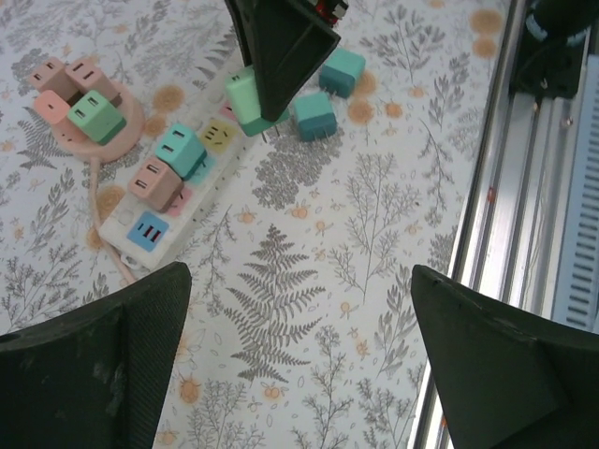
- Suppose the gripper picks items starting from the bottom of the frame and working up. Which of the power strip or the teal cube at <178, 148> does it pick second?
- The teal cube.
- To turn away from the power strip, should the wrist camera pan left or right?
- Right.
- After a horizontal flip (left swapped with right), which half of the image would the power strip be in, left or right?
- Right.
